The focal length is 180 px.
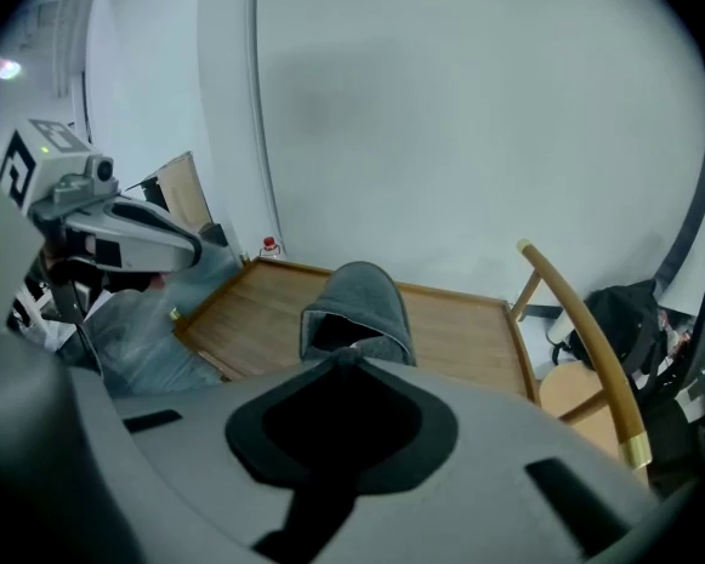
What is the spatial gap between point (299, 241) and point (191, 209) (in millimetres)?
361

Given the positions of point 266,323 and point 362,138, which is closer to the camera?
point 266,323

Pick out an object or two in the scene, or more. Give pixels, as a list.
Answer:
- slipper (362, 303)

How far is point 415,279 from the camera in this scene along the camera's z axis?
1.896 ft

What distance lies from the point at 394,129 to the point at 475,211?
0.290 m

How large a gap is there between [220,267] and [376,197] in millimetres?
458

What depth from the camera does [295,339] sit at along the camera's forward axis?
310 millimetres

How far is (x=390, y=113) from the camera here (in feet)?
1.045

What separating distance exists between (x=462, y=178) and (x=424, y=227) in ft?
0.531

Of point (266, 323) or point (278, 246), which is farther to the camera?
point (278, 246)

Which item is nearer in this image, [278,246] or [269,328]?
[269,328]

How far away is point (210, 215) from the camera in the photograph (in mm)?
430

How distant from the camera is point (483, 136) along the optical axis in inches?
11.52

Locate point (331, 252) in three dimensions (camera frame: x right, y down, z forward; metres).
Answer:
(-0.068, -0.096, 0.594)

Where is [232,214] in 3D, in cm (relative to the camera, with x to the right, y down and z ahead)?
(-33.0, -18.3, 42.5)

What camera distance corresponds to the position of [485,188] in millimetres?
365

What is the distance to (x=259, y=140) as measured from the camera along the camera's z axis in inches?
15.93

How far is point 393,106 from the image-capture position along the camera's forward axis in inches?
12.03
